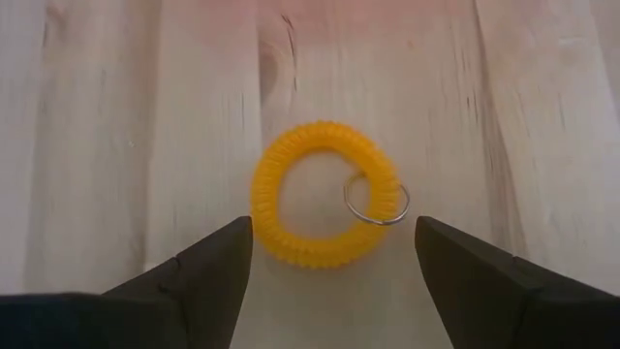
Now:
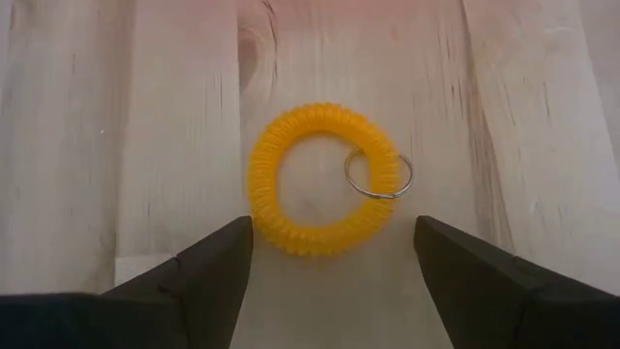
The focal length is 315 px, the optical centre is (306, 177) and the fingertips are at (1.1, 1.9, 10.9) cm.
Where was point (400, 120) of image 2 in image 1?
[415, 132]
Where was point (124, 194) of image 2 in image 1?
[151, 203]
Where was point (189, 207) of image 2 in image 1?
[212, 216]
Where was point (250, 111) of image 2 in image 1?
[271, 122]
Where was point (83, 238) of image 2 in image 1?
[114, 244]
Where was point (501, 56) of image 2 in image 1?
[516, 69]
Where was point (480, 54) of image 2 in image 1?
[494, 67]
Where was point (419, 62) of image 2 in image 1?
[435, 75]
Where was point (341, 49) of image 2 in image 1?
[358, 62]
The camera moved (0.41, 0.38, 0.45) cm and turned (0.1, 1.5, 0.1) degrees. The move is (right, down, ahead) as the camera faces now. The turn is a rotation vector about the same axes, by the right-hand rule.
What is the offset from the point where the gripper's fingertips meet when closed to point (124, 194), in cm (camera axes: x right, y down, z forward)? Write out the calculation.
Same point in image 1: (151, 203)
Lens distortion: small
With the camera's turn undone = (151, 203) rotated by (-0.1, -1.5, -0.1) degrees = (141, 204)
Shift in x = 141 - 124 = 17 px
Pixels from centre = 141 - 306 = -165 px
Depth = (focal length * move right - pixels from centre * move ahead) / shift = (315 * 0.41 - (-165) * 0.45) / 17 = (129.15 - (-74.25)) / 17 = 203.4 / 17 = 12.0 cm
Right of the camera = (x - centre x) * depth / focal length = (124 - 306) * 12.0 / 315 = -6.9 cm
Down from the camera = (y - centre y) * depth / focal length = (194 - 177) * 12.0 / 315 = 0.6 cm
Offset = (right, down, depth) - fingertips = (-6.9, 0.6, 12.0) - (1.1, 1.9, 10.9) = (-8.0, -1.3, 1.1) cm
Between the fingers? no
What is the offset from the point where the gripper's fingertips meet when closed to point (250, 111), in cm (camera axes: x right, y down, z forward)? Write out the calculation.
Same point in image 1: (271, 122)
Lens distortion: small
With the camera's turn undone = (271, 122) rotated by (-0.1, -1.5, -0.1) degrees = (263, 122)
Shift in x = 263 - 250 = 13 px
Pixels from centre = 263 - 306 = -43 px
Depth = (focal length * move right - pixels from centre * move ahead) / shift = (315 * 0.41 - (-43) * 0.45) / 13 = (129.15 - (-19.35)) / 13 = 148.5 / 13 = 11.4 cm
Right of the camera = (x - centre x) * depth / focal length = (250 - 306) * 11.4 / 315 = -2.0 cm
Down from the camera = (y - centre y) * depth / focal length = (111 - 177) * 11.4 / 315 = -2.4 cm
Offset = (right, down, depth) - fingertips = (-2.0, -2.4, 11.4) - (1.1, 1.9, 10.9) = (-3.1, -4.3, 0.5) cm
Between the fingers? no
